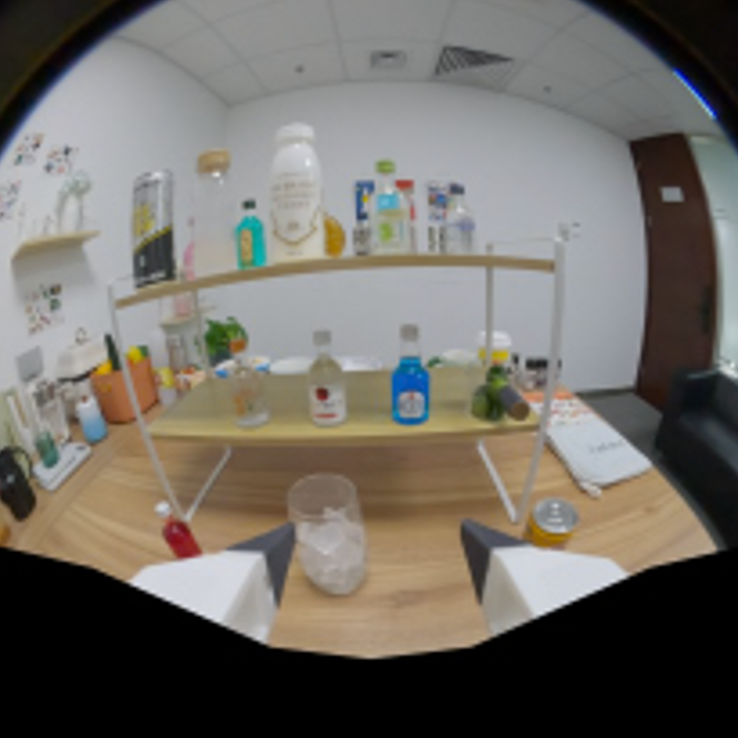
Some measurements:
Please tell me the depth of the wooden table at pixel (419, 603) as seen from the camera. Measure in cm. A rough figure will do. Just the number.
26
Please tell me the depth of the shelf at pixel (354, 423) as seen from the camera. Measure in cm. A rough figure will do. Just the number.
33
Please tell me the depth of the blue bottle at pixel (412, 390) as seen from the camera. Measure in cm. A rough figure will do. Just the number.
31
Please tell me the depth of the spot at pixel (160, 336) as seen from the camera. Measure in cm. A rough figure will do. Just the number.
72
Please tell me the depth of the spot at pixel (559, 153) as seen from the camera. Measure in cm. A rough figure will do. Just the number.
163
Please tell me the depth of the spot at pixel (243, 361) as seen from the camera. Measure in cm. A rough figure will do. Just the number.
31
